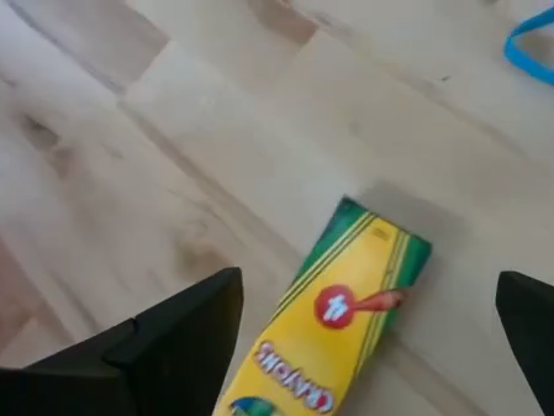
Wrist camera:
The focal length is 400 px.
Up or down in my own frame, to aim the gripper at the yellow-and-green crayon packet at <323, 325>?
down
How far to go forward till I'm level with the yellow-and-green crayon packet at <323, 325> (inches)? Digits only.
0.8
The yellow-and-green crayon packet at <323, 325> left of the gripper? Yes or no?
yes
